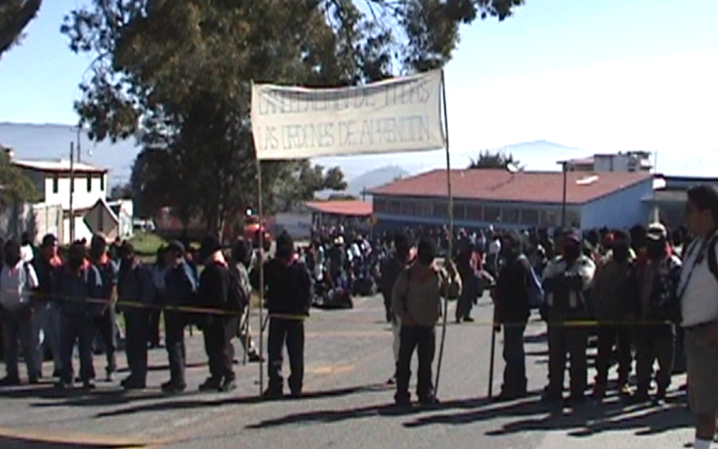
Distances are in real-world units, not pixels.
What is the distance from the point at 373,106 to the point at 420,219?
192 ft

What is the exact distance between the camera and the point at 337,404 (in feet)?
43.4

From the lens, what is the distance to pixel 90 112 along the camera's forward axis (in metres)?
25.2

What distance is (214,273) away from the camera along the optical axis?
46.2ft

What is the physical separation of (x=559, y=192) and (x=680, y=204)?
7210 mm

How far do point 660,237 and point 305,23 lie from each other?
42.2ft

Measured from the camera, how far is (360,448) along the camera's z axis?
424 inches

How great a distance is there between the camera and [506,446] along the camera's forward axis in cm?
1079

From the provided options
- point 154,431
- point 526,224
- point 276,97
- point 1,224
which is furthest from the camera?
point 526,224

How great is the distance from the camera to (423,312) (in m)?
13.1

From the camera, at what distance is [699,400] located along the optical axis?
8406mm

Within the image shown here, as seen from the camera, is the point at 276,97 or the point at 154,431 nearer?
the point at 154,431

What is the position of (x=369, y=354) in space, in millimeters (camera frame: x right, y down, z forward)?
(163, 2029, 18695)

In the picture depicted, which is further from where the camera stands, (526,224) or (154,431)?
(526,224)

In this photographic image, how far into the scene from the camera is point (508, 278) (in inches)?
543

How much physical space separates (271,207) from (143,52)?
123ft

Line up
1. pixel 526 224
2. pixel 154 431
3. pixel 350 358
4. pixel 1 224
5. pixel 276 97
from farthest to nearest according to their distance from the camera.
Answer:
1. pixel 526 224
2. pixel 1 224
3. pixel 350 358
4. pixel 276 97
5. pixel 154 431

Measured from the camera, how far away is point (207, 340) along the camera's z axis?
14.1 metres

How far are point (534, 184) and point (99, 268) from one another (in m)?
58.9

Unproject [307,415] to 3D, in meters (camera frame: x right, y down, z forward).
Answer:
(-0.54, 1.99, 12.49)

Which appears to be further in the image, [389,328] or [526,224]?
[526,224]

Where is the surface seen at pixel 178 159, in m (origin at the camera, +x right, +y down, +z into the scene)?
(-7.56, -2.71, 50.18)

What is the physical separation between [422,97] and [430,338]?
2700 mm
